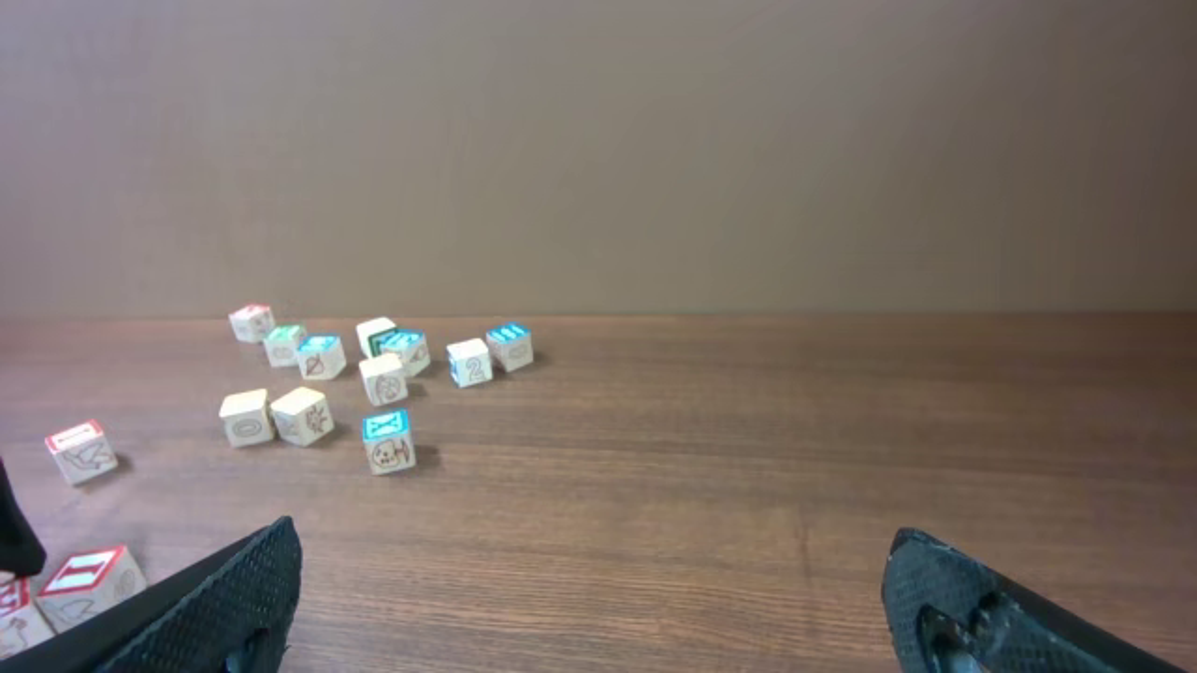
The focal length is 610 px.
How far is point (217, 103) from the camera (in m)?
0.597
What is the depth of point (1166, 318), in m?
0.568
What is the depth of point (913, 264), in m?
0.592
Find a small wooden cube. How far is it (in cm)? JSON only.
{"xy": [302, 412], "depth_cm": 44.7}
